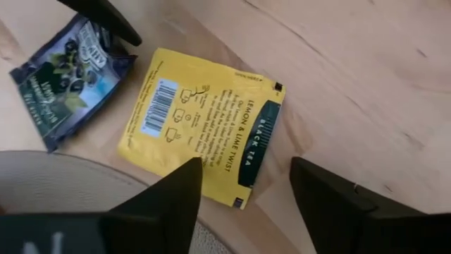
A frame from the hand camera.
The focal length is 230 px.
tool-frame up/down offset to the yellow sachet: 2 centimetres up
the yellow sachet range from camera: 11 centimetres
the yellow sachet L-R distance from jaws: 2 centimetres left
